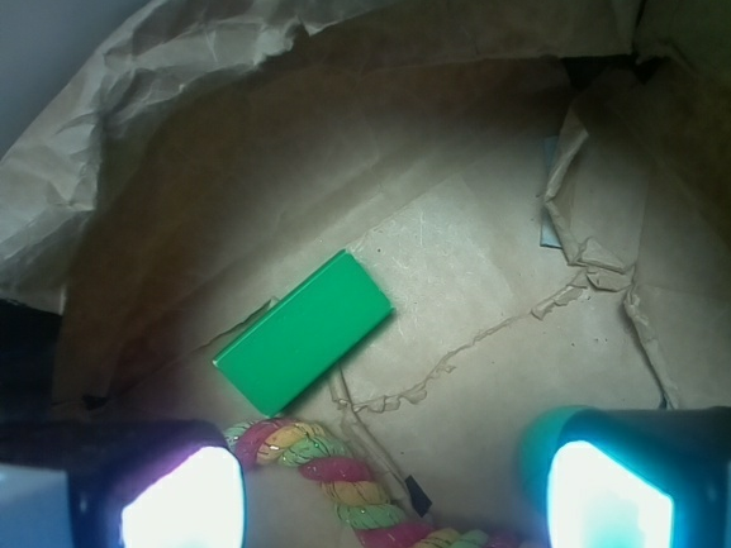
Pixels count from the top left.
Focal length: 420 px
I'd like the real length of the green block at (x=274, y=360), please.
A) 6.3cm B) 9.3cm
A
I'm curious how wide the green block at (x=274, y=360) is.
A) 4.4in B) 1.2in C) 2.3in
B
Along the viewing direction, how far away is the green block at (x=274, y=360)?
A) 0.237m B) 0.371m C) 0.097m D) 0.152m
D
